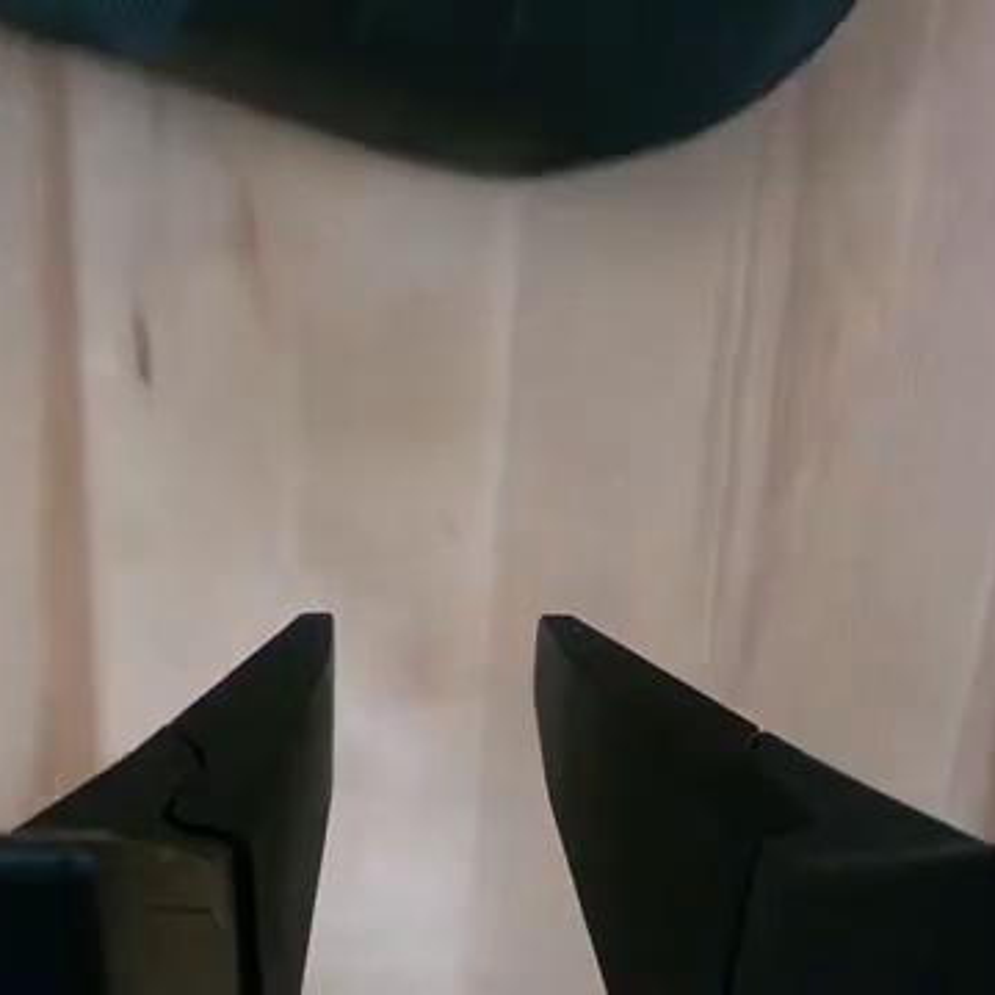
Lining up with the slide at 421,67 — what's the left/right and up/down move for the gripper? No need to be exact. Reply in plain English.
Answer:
0 cm to the left and 7 cm up in the gripper frame.
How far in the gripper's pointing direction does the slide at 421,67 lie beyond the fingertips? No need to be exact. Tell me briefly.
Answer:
Roughly 5 cm ahead of the tips.
